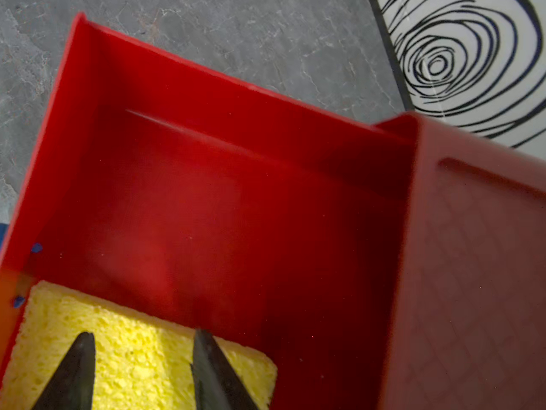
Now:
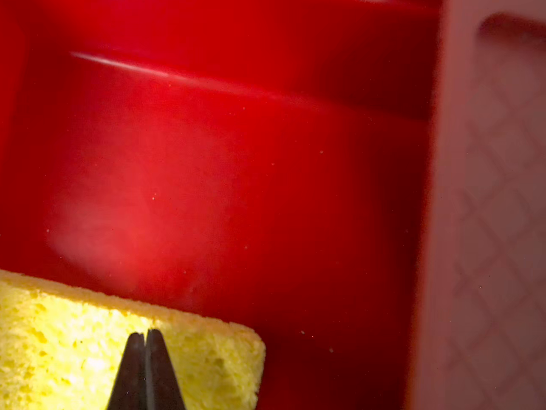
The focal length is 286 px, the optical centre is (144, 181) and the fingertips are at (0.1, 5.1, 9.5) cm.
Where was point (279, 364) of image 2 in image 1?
[287, 383]
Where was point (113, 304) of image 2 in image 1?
[158, 323]
